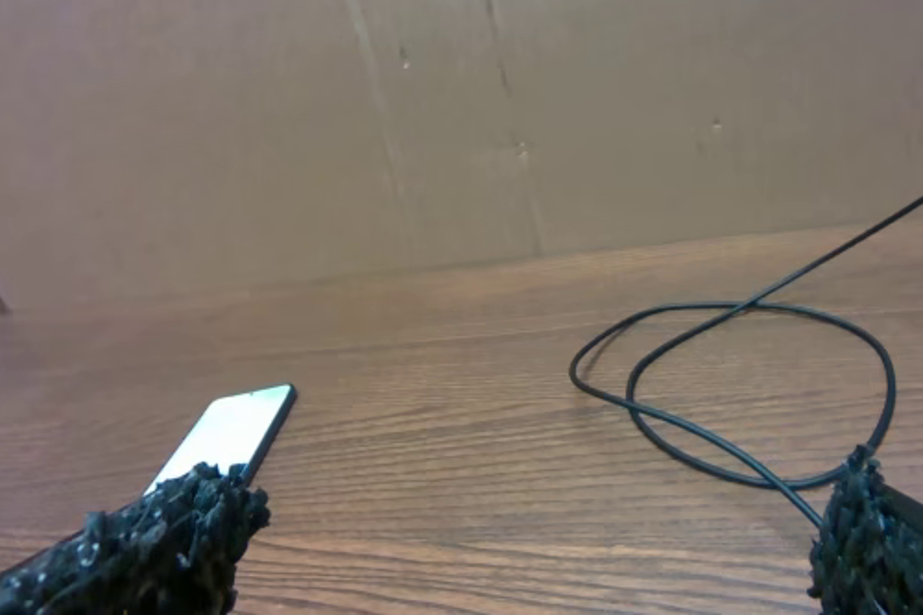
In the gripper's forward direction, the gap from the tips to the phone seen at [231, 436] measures 29 cm.
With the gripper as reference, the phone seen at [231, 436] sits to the left.
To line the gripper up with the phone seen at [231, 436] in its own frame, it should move 23 cm left and 22 cm down.
